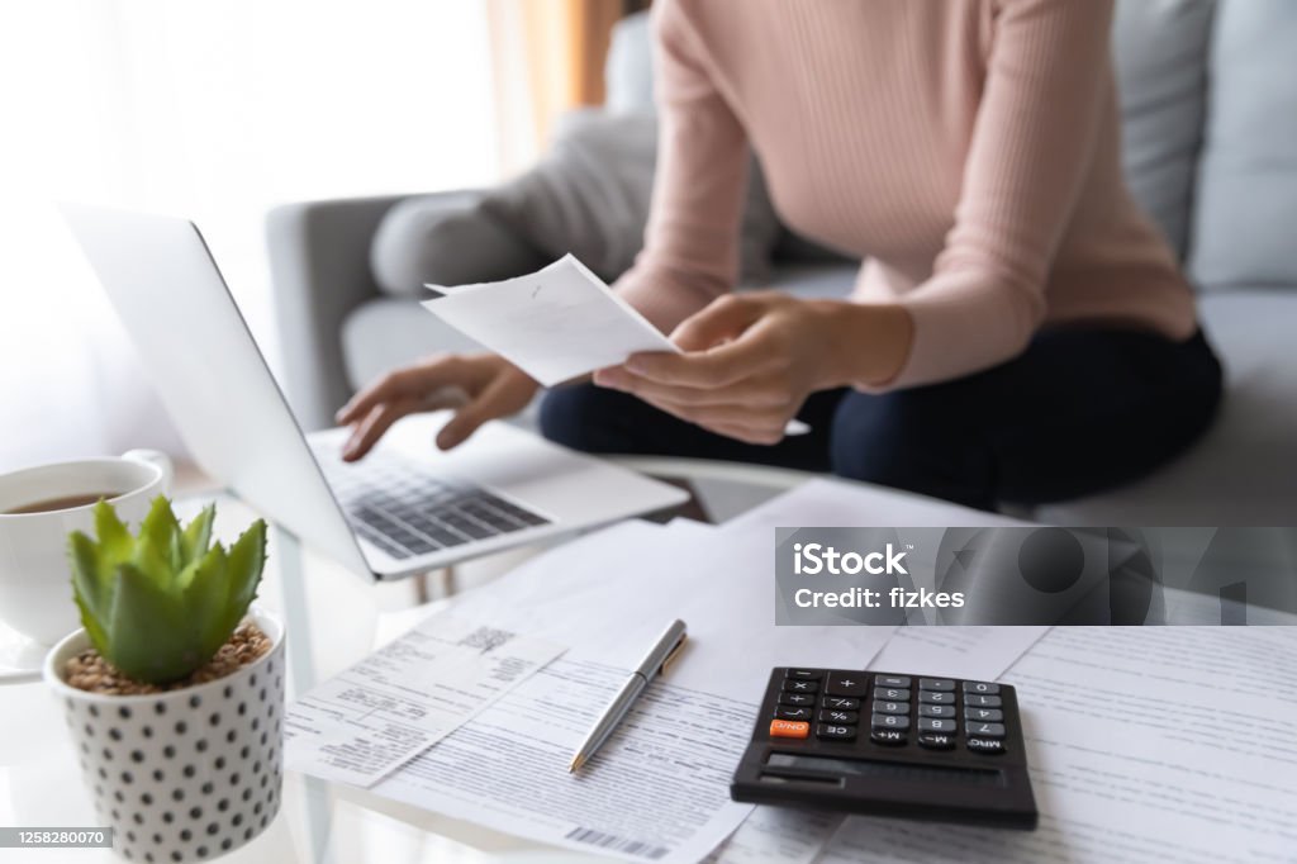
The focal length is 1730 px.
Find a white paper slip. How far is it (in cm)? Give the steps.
Position in the image: (555, 322)
Endpoints: (426, 285), (809, 428)
Size in the image = sqrt((809 - 426)**2 + (428 - 285)**2) = 409 px
True size ~ 20.3 cm
Distance from the camera = focal length * true size / size in the image = 1730 * 20.3 / 409 = 85.9 cm
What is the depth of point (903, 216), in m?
1.36
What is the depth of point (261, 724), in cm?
71.2
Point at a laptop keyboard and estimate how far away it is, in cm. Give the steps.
Position in the image: (419, 506)
Endpoints: (328, 483), (549, 522)
Size in the image = sqrt((549 - 328)**2 + (522 - 483)**2) = 224 px
True size ~ 13.3 cm
Distance from the camera = focal length * true size / size in the image = 1730 * 13.3 / 224 = 102.7 cm
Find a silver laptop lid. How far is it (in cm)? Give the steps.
Position in the image: (210, 370)
Endpoints: (104, 209), (366, 575)
Size in the image = sqrt((366 - 104)**2 + (575 - 209)**2) = 450 px
True size ~ 24.2 cm
Distance from the camera = focal length * true size / size in the image = 1730 * 24.2 / 450 = 93.0 cm
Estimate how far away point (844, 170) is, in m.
1.37
